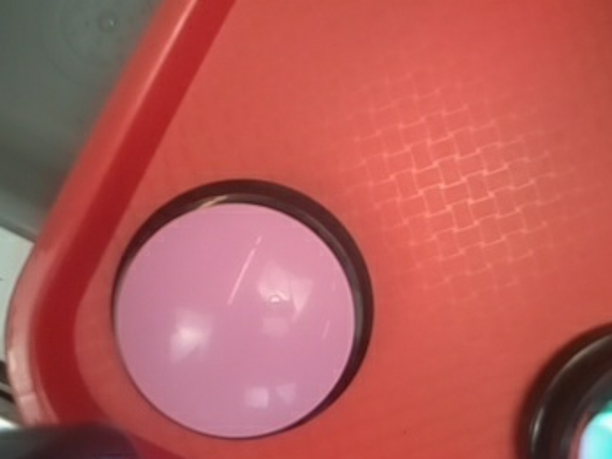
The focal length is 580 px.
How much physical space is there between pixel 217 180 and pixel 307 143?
3.4 centimetres

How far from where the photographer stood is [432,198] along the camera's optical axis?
207 millimetres

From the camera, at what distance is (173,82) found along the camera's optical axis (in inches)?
7.91

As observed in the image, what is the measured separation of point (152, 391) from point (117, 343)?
0.018 m

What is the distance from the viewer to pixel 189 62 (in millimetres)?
202

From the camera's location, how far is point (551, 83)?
0.207 m

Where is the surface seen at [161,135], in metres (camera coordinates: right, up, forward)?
(-0.050, 0.032, 0.206)

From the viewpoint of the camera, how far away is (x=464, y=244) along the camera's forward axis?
0.679 ft

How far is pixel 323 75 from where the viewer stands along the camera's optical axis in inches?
8.12

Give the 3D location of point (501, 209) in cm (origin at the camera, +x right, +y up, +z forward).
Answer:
(7.1, 0.8, 20.7)

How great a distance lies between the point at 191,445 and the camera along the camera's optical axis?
208 mm

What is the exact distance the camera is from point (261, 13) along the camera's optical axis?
0.206 m

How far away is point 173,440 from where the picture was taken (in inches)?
8.17

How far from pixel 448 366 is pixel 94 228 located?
0.434 feet

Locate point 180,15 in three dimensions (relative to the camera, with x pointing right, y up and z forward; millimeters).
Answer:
(-41, 70, 195)

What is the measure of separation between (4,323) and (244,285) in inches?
3.41

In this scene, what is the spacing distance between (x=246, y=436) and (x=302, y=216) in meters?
0.069

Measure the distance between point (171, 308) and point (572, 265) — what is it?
0.468 feet
